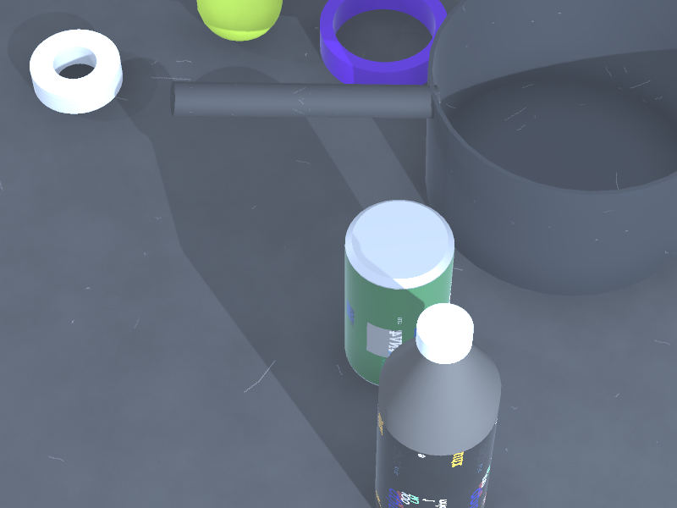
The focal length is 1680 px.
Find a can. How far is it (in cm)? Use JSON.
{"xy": [392, 278], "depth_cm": 99.1}
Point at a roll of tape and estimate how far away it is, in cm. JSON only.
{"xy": [79, 89], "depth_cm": 121.4}
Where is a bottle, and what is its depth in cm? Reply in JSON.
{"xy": [437, 416], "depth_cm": 90.7}
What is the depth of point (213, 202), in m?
1.18
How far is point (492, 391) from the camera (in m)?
0.92
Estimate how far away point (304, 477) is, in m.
1.05
